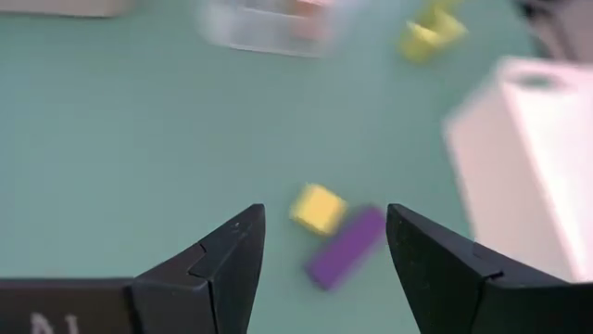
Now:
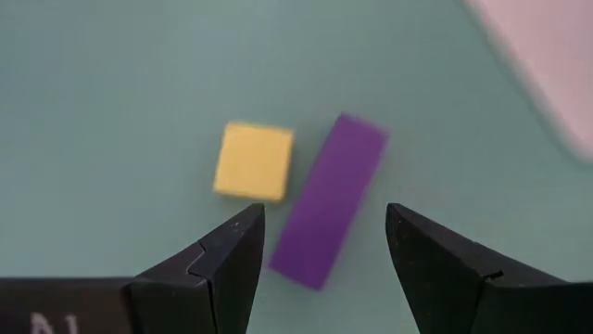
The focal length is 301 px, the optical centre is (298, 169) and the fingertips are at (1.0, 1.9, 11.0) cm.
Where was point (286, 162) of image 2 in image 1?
[334, 214]
